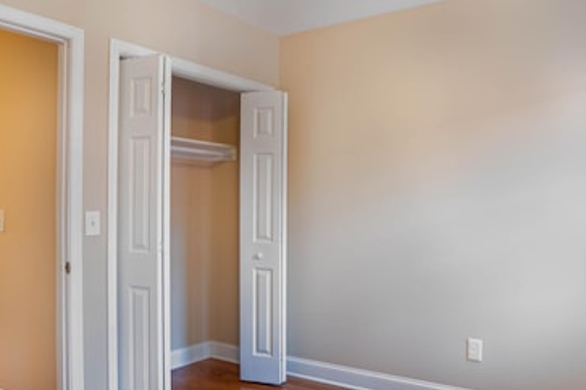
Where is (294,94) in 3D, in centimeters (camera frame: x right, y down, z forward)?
(2, -74, 372)

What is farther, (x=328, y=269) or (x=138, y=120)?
(x=328, y=269)

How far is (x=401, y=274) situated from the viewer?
10.4ft

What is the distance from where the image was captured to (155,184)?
2.67 meters

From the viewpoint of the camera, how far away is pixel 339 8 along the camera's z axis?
3.25 meters

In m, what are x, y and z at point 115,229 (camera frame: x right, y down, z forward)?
(-0.93, 0.19, 2.69)

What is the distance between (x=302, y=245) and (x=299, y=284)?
0.29m

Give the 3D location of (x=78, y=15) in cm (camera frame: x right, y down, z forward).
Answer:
(-105, -88, 257)

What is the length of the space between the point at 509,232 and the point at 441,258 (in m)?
0.44

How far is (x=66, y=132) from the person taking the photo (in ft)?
8.28

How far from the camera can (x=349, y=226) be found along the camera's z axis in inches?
135

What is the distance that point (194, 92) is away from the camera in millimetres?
4086

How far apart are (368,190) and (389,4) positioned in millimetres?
1194

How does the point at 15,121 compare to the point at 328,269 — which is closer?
the point at 15,121

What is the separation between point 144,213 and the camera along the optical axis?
2695 millimetres

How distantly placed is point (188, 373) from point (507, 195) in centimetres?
258

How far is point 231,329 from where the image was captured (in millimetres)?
4006

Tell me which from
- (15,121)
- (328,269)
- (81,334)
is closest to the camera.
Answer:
(81,334)

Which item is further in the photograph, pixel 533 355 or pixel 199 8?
pixel 199 8

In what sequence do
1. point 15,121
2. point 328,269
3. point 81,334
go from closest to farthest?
point 81,334 → point 15,121 → point 328,269

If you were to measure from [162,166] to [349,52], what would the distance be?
1575 millimetres

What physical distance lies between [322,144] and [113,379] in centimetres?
199

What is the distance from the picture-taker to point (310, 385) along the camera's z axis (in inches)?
134
